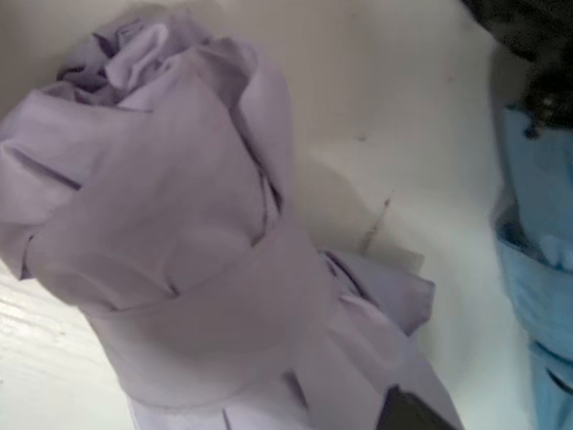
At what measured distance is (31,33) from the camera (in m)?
0.113

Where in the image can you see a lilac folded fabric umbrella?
(171,231)

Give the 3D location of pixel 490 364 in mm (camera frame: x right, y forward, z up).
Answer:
(74, 215, -52)

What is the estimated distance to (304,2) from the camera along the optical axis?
0.142 meters

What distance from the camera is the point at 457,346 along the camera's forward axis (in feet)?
0.677

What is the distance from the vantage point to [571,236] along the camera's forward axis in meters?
0.158

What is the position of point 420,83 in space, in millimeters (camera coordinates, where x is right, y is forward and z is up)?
(42, 166, 41)

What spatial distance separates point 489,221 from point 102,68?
0.147 m

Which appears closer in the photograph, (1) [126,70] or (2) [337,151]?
(1) [126,70]

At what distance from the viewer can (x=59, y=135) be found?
0.090 meters

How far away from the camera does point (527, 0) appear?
0.419ft

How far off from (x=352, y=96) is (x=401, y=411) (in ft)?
0.299

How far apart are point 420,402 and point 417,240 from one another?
92 mm

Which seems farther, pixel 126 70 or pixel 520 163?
pixel 520 163

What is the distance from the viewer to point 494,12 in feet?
0.457

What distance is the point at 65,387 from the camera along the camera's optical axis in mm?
150

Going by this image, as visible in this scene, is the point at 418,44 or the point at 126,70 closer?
the point at 126,70

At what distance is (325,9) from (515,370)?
0.508 ft
